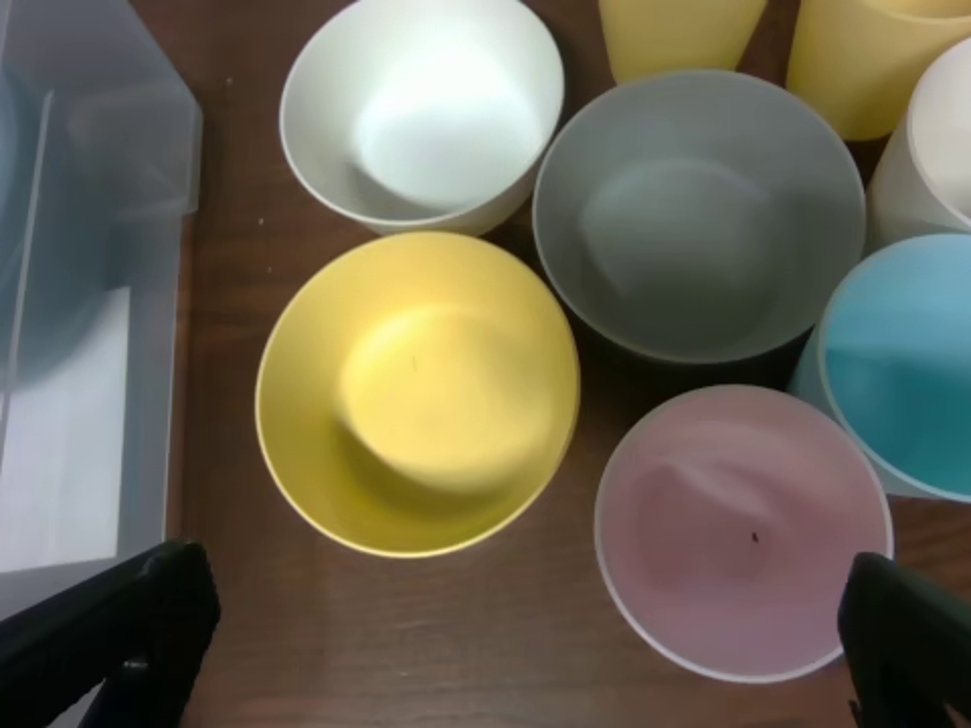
Looking from the camera, where would a wedge on the pink cup near [743, 530] stop it from drifting sideways into the light blue cup near [969, 365], left or right? Return JSON.
Answer:
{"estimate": "right"}
If the pink cup near [743, 530] started tipping sideways toward the light blue cup near [969, 365], which side of the pink cup near [743, 530], left or right as the camera sees it, would need a brace? Return JSON.
Answer:
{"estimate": "right"}
